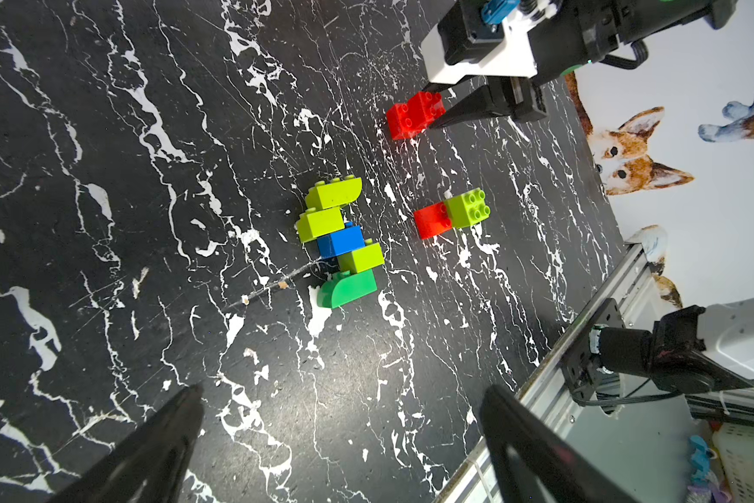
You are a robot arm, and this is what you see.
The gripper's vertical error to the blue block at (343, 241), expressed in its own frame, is 1 inch down.
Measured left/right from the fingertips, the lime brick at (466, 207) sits 5 inches to the right.
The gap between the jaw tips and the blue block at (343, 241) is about 6 inches.
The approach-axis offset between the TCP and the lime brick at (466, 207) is 8 inches.
